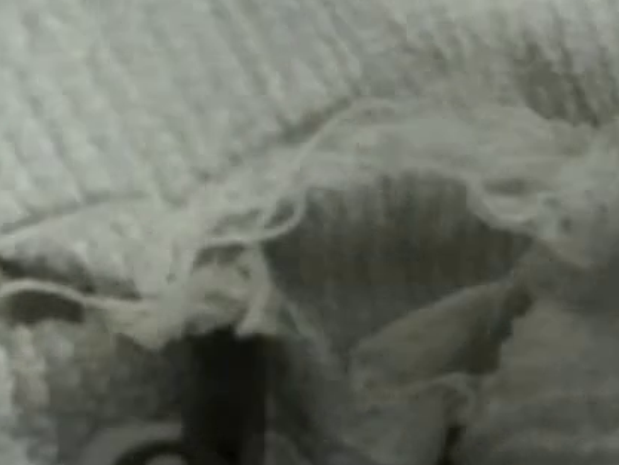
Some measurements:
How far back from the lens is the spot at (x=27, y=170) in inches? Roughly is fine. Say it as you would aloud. Six inches.
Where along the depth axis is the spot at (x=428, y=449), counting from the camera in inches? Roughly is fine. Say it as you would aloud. Six inches.
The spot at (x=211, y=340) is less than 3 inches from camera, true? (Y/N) N.
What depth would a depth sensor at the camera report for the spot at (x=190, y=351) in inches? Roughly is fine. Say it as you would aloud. Six inches.
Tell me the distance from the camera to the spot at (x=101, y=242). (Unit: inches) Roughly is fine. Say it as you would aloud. Six inches.
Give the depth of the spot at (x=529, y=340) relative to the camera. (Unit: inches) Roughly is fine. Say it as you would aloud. Six inches.
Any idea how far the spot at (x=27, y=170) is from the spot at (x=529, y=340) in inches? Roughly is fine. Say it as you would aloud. Three inches.
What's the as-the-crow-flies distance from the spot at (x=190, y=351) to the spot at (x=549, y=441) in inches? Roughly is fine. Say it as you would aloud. Two inches.
